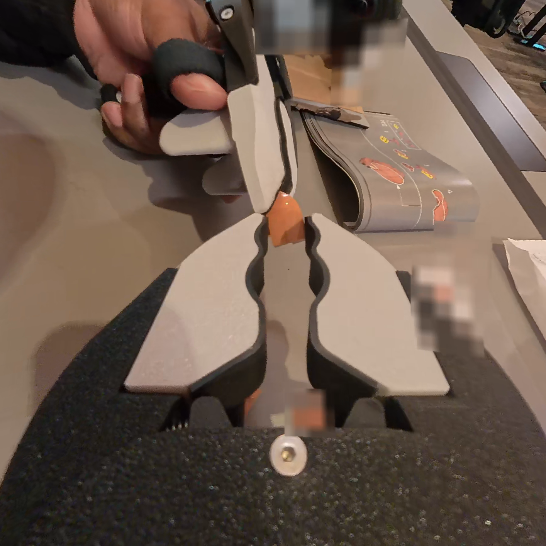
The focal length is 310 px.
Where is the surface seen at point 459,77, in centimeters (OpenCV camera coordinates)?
(30.0, -31.6, 45.5)

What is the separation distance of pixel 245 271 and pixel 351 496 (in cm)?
6.0

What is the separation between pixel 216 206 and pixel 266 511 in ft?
0.67

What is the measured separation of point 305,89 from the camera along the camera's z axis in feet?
1.04

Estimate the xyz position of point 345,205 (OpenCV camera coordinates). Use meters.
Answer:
(0.065, -0.062, 0.269)

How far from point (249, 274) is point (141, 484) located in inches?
2.16

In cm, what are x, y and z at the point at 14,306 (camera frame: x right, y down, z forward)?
(-13.4, 1.6, 17.1)

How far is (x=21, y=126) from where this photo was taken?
0.21 meters

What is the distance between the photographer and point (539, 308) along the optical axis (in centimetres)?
26.8

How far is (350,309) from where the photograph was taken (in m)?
0.08

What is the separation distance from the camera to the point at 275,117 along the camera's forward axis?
0.491 ft

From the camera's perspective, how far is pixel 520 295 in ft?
0.94

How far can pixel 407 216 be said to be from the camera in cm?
24.5

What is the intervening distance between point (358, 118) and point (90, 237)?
260 mm

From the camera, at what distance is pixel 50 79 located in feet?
0.76

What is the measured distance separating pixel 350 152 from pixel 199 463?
267 mm

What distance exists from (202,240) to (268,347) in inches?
3.33

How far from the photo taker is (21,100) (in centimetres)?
21.8
